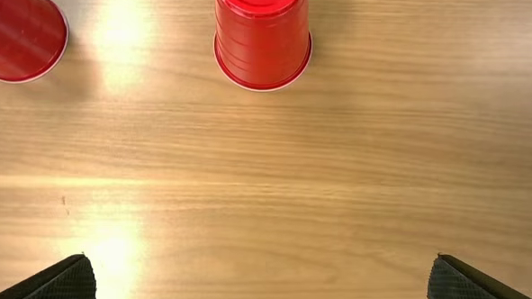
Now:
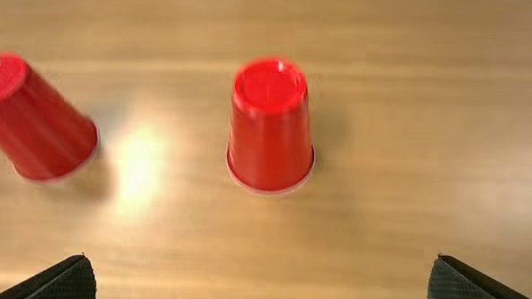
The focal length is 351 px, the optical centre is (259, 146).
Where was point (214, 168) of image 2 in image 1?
[202, 61]
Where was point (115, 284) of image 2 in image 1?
[111, 184]
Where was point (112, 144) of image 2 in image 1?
[84, 33]
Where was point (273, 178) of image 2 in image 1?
[265, 76]
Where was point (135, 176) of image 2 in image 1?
[116, 71]
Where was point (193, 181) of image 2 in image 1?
[180, 76]
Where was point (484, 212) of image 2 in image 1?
[486, 109]
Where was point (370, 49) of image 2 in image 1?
out of view
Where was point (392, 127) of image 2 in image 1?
[402, 9]
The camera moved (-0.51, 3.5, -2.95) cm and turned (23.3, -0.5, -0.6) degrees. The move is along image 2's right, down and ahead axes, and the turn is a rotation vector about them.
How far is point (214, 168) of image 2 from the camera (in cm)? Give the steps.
In image 1: (202, 61)
Lens distortion: small
Without the rotation = (202, 61) rotated by (-23.3, 0.5, 0.6) degrees = (206, 205)
Parallax in y = 205 - 168 = 37 px
Pixels from centre = 205 - 146 = 59 px
Depth = (focal length * move down - pixels from centre * move ahead) / parallax = (351 * 3.5 - 59 * (-2.95)) / 37 = (1228.5 - (-174.05)) / 37 = 1402.55 / 37 = 37.9 cm
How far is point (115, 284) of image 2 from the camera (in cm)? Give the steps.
In image 1: (111, 184)
Lens distortion: small
Without the rotation = (111, 184) rotated by (-23.3, 0.5, 0.6) degrees = (93, 342)
Parallax in y = 342 - 284 = 58 px
Pixels from centre = 342 - 146 = 196 px
Depth = (focal length * move down - pixels from centre * move ahead) / parallax = (351 * 3.5 - 196 * (-2.95)) / 58 = (1228.5 - (-578.2)) / 58 = 1806.7 / 58 = 31.2 cm
